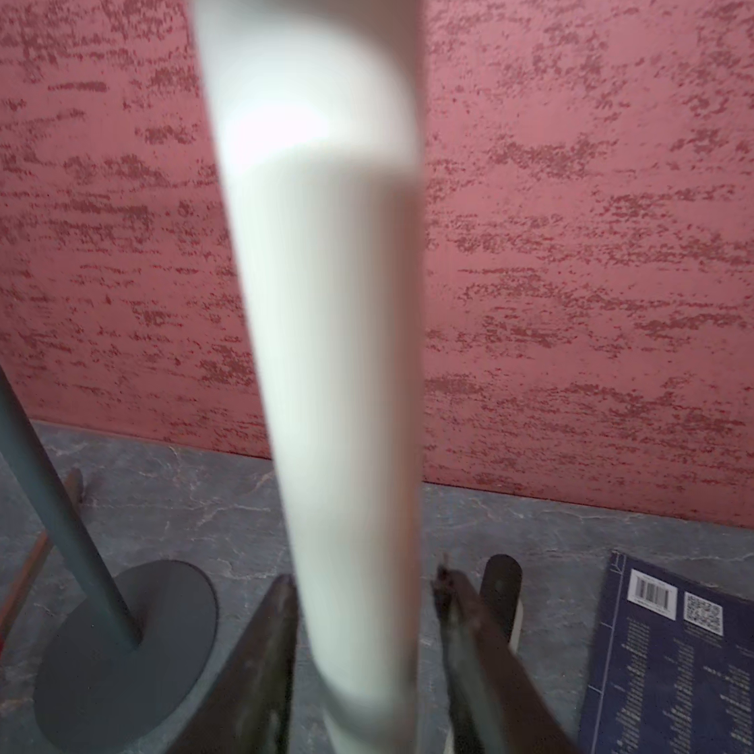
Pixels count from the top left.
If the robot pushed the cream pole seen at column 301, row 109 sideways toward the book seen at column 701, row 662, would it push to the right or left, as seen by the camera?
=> right
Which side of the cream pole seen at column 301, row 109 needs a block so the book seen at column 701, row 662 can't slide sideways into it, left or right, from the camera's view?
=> right
